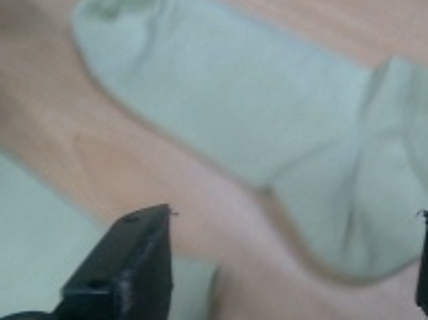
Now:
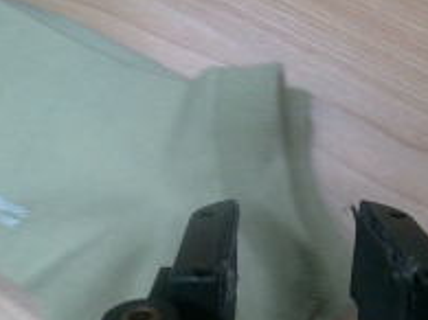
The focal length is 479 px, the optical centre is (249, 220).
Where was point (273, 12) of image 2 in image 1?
[419, 23]
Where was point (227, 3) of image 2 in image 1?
[385, 14]
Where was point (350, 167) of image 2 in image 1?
out of view
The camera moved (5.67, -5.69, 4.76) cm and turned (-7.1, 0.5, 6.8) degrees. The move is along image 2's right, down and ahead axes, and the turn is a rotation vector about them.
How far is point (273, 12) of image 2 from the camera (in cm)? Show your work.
Same point in image 1: (419, 23)
Lens distortion: small
Corrected for the turn = (419, 23) rotated by (7.1, -0.5, -6.8) degrees = (395, -70)
Disparity in x = 395 - 273 = 122 px
Pixels from centre = 395 - 249 = 146 px
Depth = (focal length × move right - pixels from centre × move ahead) / disparity = (479 × 5.67 - 146 × 4.76) / 122 = (2715.93 - 694.96) / 122 = 2020.97 / 122 = 16.6 cm
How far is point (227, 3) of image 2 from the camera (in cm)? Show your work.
Same point in image 1: (385, 14)
Lens distortion: small
Corrected for the turn = (385, 14) rotated by (7.1, -0.5, -6.8) degrees = (359, -76)
Disparity in x = 359 - 227 = 132 px
Pixels from centre = 359 - 249 = 110 px
Depth = (focal length × move right - pixels from centre × move ahead) / disparity = (479 × 5.67 - 110 × 4.76) / 132 = (2715.93 - 523.6) / 132 = 2192.33 / 132 = 16.6 cm
